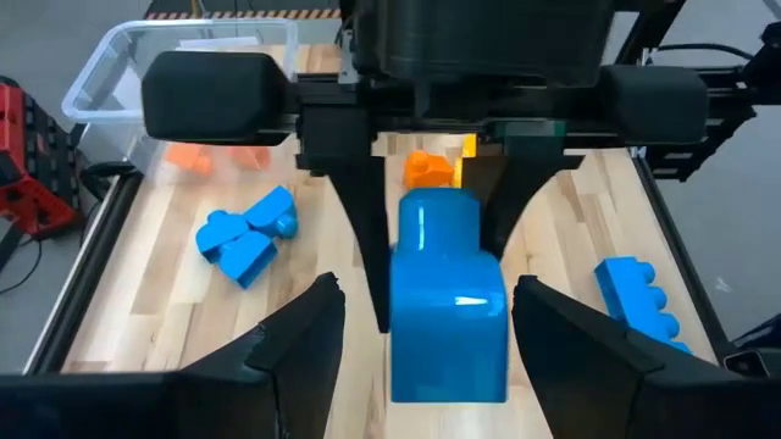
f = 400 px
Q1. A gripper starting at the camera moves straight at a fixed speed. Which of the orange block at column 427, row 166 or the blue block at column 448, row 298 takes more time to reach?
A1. the orange block

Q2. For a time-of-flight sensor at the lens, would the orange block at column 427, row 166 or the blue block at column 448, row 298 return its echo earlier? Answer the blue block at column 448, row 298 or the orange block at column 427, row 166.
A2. the blue block

